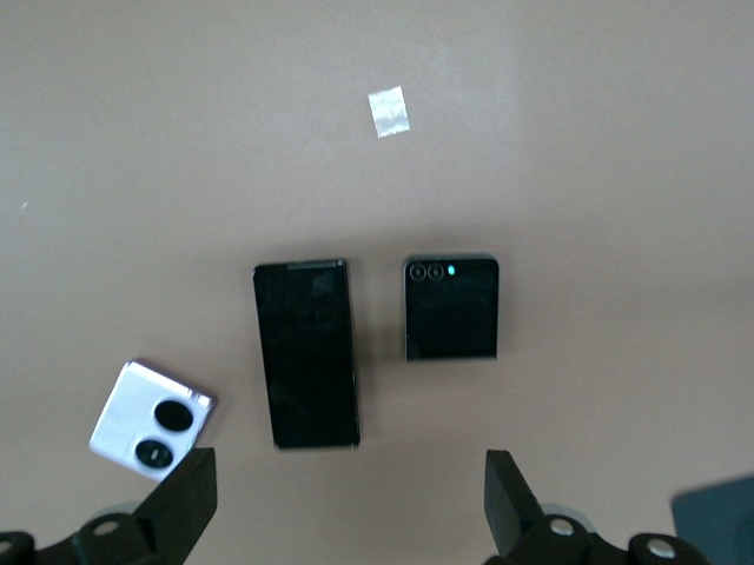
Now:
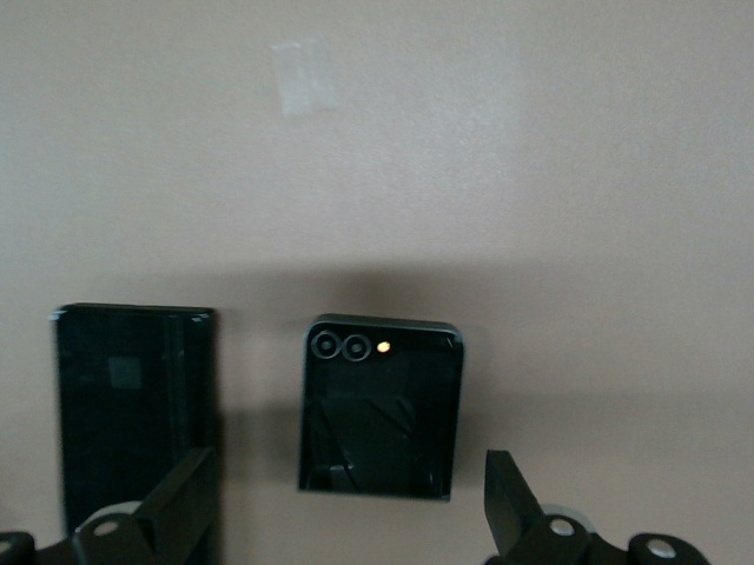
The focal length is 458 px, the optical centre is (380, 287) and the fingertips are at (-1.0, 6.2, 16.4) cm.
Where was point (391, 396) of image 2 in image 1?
[459, 299]
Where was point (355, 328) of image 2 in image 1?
[433, 261]
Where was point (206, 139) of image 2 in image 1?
[333, 156]
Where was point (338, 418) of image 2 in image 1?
[429, 316]
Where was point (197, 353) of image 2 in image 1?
[339, 285]
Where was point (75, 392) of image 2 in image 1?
[269, 318]
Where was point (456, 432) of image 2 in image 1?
[498, 317]
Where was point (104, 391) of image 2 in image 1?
[286, 315]
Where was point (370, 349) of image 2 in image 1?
[443, 272]
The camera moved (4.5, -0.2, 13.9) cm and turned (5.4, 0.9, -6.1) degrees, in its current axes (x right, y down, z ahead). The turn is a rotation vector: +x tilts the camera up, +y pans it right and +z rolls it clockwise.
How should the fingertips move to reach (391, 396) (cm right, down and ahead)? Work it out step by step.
Match in image 1: (459, 299)
Lens distortion: small
Corrected for the turn = (459, 299) rotated by (-5.4, -0.9, 6.1) degrees = (448, 350)
Parallax in x = 448 - 391 = 57 px
Pixels from centre = 448 - 380 = 68 px
Depth = (focal length * move right - pixels from centre * move ahead) / parallax = (458 * 4.5 - 68 * 13.9) / 57 = (2061 - 945.2) / 57 = 1115.8 / 57 = 19.6 cm
Right of the camera = (x - centre x) * depth / focal length = (391 - 380) * 19.6 / 458 = 0.5 cm
Down from the camera = (y - centre y) * depth / focal length = (396 - 287) * 19.6 / 458 = 4.7 cm
Offset = (right, down, depth) - fingertips = (0.5, 4.7, 19.6) - (-1.0, 6.2, 16.4) = (1.5, -1.5, 3.2) cm
Between the fingers? no
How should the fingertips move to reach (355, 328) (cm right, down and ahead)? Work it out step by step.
Match in image 1: (433, 261)
Lens distortion: small
Corrected for the turn = (433, 261) rotated by (-5.4, -0.9, 6.1) degrees = (426, 310)
Parallax in x = 426 - 355 = 71 px
Pixels from centre = 426 - 380 = 46 px
Depth = (focal length * move right - pixels from centre * move ahead) / parallax = (458 * 4.5 - 46 * 13.9) / 71 = (2061 - 639.4) / 71 = 1421.6 / 71 = 20.0 cm
Right of the camera = (x - centre x) * depth / focal length = (355 - 380) * 20.0 / 458 = -1.1 cm
Down from the camera = (y - centre y) * depth / focal length = (328 - 287) * 20.0 / 458 = 1.8 cm
Offset = (right, down, depth) - fingertips = (-1.1, 1.8, 20.0) - (-1.0, 6.2, 16.4) = (-0.1, -4.4, 3.6) cm
Between the fingers? no
